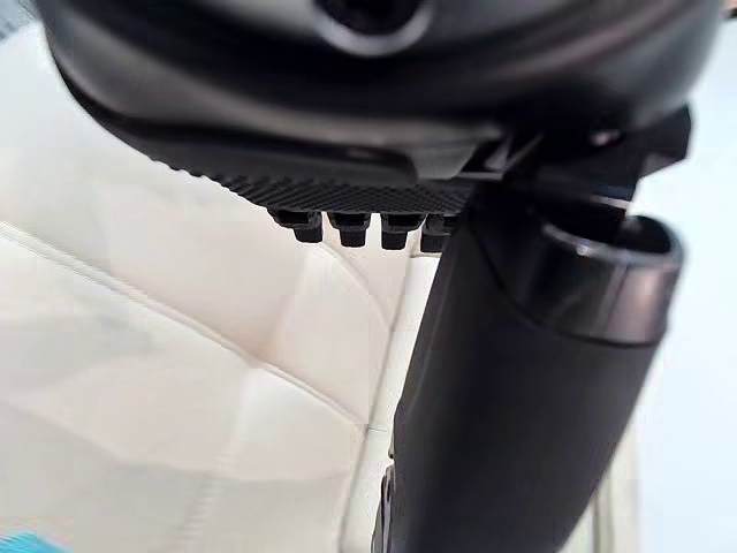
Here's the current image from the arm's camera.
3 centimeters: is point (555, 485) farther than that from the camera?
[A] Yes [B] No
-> [A] Yes
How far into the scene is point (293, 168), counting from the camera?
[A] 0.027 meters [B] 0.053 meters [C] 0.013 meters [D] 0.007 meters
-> [B] 0.053 meters
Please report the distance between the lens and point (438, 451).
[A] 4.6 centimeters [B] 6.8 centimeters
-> [B] 6.8 centimeters
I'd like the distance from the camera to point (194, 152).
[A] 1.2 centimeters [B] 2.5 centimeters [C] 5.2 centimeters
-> [C] 5.2 centimeters
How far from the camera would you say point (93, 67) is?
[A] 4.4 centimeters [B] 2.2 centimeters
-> [A] 4.4 centimeters
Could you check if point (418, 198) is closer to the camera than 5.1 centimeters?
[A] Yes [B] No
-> [B] No
